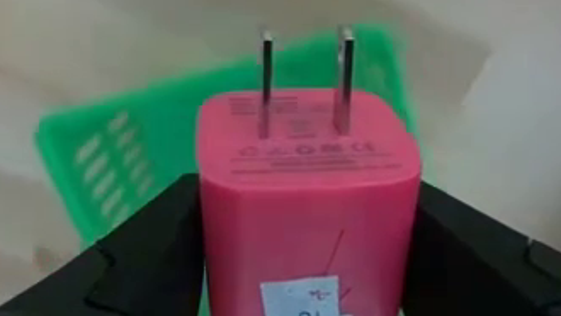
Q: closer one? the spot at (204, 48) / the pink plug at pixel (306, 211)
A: Should be the pink plug at pixel (306, 211).
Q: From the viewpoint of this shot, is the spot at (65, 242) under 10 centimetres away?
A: no
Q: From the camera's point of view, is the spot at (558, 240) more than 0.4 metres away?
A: no
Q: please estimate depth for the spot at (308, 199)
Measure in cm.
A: Roughly 8.0 centimetres.
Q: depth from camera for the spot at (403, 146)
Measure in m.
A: About 0.089 metres.
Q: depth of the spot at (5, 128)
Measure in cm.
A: I'd say 23.3 centimetres.
